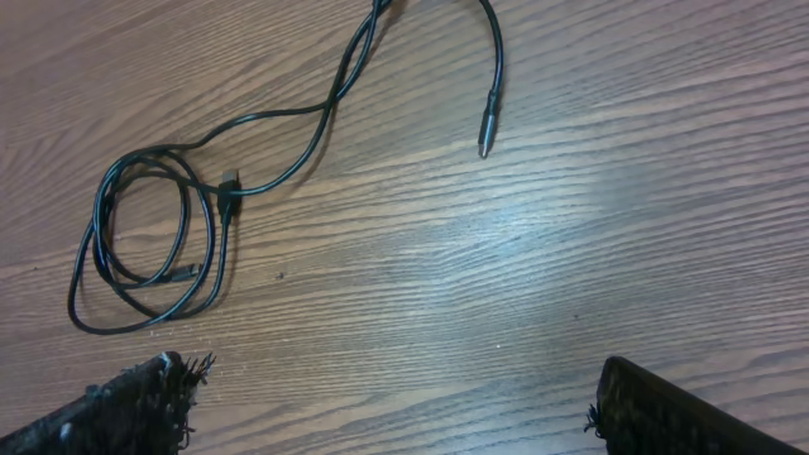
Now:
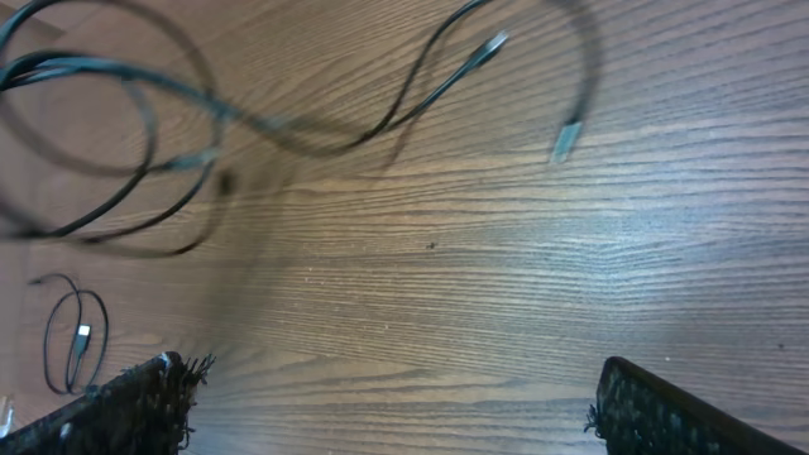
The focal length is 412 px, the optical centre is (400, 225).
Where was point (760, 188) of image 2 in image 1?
[544, 187]
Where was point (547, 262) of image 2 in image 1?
[390, 275]
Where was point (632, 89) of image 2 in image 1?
[440, 110]
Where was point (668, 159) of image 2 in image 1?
[475, 169]
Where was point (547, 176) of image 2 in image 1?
[380, 194]
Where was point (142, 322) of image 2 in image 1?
out of view
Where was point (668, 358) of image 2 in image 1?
[498, 345]
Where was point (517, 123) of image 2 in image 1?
[348, 147]
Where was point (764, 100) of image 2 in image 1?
[537, 114]
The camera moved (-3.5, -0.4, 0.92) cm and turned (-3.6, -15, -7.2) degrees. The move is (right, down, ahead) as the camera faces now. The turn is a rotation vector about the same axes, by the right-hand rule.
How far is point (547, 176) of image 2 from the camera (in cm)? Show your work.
Match in image 1: (380, 194)
Lens distortion: small
Corrected for the turn = (380, 194) rotated by (3.6, 15, 7.2) degrees = (495, 171)
Parallax in x = 495 - 547 = -52 px
Pixels from centre = 495 - 400 = 95 px
Depth = (focal length * move right - pixels from centre * move ahead) / parallax = (412 * (-3.5) - 95 * 0.92) / (-52) = (-1442 - 87.4) / (-52) = -1529.4 / (-52) = 29.4 cm
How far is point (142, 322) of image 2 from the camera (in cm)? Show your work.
Match in image 1: out of view, so can't triangulate
Depth by eye ≈ 53.0 cm
